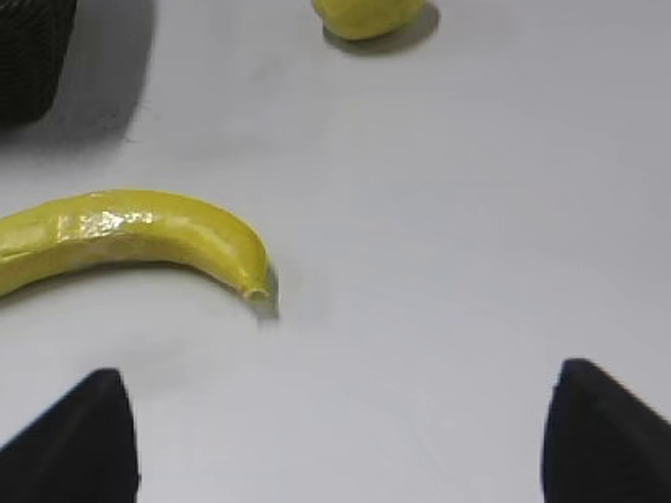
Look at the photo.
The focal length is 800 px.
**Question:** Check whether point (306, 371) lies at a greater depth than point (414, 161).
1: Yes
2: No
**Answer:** 2: No

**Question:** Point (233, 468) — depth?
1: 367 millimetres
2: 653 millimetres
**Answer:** 1: 367 millimetres

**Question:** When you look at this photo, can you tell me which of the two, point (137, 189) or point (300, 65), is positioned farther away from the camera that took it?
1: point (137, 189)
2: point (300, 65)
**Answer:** 2: point (300, 65)

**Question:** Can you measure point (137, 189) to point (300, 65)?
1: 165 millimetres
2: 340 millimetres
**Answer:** 1: 165 millimetres

